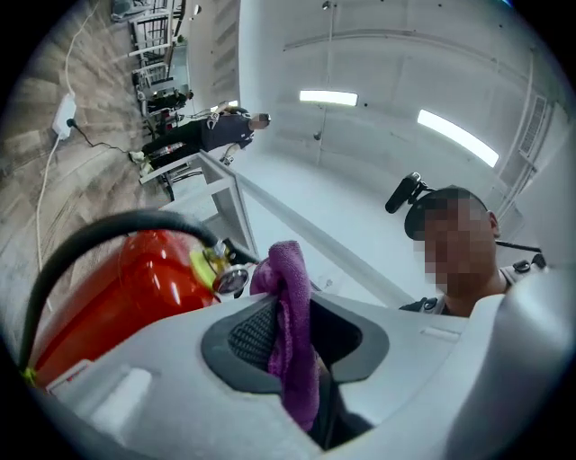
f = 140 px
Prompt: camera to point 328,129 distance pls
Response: The estimated depth of point 328,129 from the camera is 2.41 m.

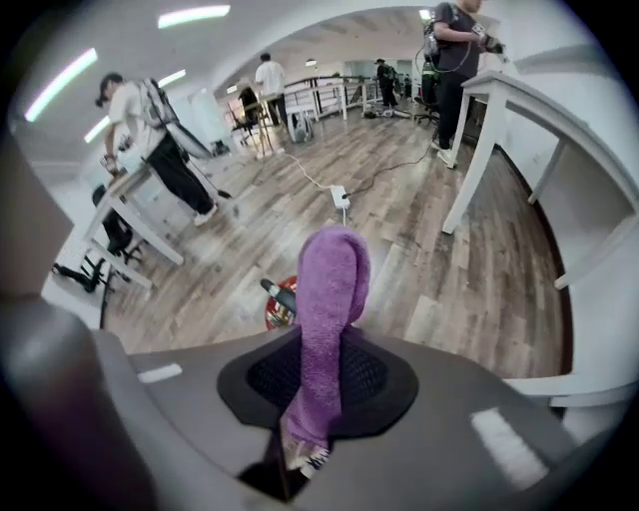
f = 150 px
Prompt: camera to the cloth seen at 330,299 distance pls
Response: The estimated depth of the cloth seen at 330,299 from the camera is 0.10 m.

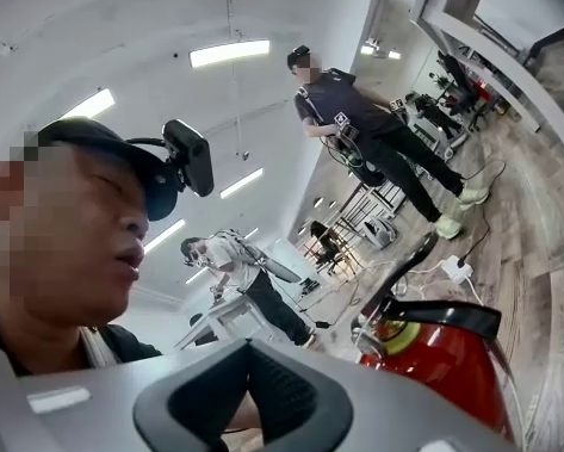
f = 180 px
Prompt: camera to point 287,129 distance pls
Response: The estimated depth of point 287,129 from the camera is 4.47 m.

